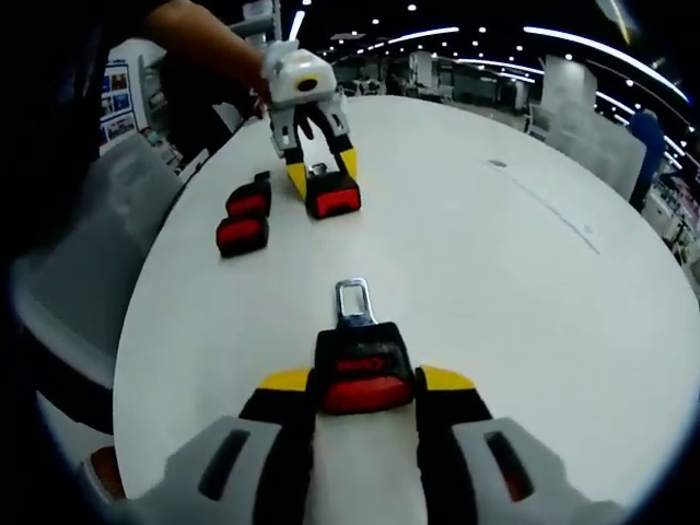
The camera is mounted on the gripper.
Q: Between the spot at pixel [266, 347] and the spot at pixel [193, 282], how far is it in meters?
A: 0.114 meters.
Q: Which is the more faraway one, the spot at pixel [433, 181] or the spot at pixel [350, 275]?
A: The spot at pixel [433, 181].
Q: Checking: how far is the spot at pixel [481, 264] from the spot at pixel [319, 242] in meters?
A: 0.147 meters.
